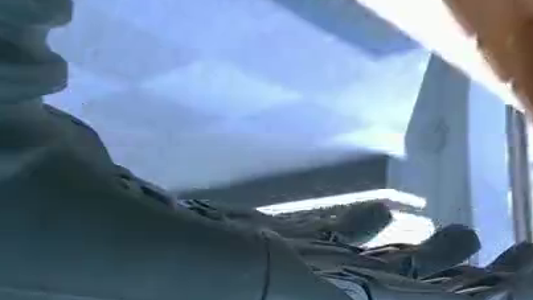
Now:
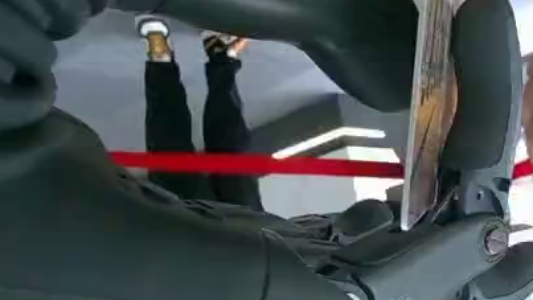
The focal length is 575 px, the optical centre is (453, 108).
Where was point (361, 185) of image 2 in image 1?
hidden
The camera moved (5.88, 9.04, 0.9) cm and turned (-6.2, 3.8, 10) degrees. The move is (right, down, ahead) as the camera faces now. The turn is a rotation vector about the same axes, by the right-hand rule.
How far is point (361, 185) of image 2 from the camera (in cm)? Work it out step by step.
Same point in image 1: hidden, so can't triangulate
Depth ≈ 372.7 cm
